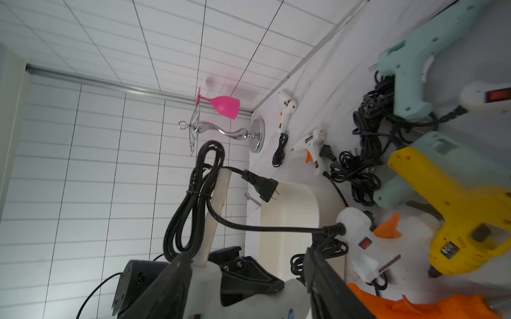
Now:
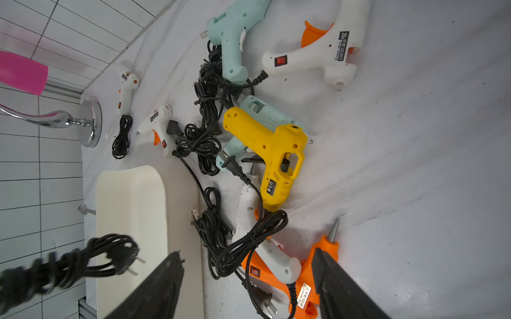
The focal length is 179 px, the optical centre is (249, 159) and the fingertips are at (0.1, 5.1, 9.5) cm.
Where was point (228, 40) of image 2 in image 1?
[406, 73]
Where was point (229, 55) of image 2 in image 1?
[406, 90]
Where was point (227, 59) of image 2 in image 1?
[402, 96]
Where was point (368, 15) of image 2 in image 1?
out of view
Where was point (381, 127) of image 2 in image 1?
out of view
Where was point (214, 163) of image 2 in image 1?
[370, 195]
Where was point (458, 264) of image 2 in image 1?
out of view
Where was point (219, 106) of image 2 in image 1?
[384, 142]
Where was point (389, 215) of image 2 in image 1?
out of view
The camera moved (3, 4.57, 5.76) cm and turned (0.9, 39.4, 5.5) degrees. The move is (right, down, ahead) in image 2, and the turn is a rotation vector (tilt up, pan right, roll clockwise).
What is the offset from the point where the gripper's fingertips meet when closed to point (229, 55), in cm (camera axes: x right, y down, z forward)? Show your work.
Same point in image 1: (406, 90)
Lens distortion: small
Without the rotation = (406, 90) rotated by (-0.9, -39.4, -5.5) degrees = (250, 103)
Shift in y = 103 − 55 = 48 px
Pixels from centre = 103 − 159 = -56 px
Depth = (focal length × move down − pixels from centre × move ahead) / shift = (179 × 4.57 − (-56) × 5.76) / 48 = (818.03 − (-322.56)) / 48 = 1140.59 / 48 = 23.8 cm
Right of the camera ≈ -2.6 cm
Down from the camera ≈ -12.9 cm
From the fingertips = (right, down, depth) − fingertips = (-2.6, -12.9, 23.8) − (0.1, 5.1, 9.5) = (-2.7, -18.0, 14.3) cm
Between the fingers? no
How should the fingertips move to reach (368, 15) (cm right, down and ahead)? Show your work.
Same point in image 1: out of view, so can't triangulate
Depth by eye ≈ 19.6 cm
Right of the camera ≈ 13.1 cm
Down from the camera ≈ -14.8 cm
From the fingertips = (right, down, depth) − fingertips = (13.1, -14.8, 19.6) − (0.1, 5.1, 9.5) = (13.0, -19.9, 10.1) cm
Between the fingers? no
